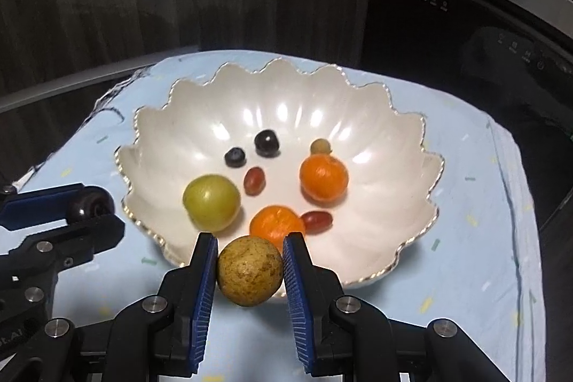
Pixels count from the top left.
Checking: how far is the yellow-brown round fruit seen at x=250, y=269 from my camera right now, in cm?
approx. 10.7 centimeters

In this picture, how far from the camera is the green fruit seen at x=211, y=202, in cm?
approx. 25.4 centimeters

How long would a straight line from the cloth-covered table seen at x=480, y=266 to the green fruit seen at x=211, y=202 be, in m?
approx. 0.249 meters

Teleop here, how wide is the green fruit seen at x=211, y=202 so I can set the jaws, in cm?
approx. 4.6 centimeters

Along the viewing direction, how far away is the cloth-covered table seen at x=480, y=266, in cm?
approx. 23.3 centimeters

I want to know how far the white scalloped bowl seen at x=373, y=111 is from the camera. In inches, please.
approx. 13.1 inches

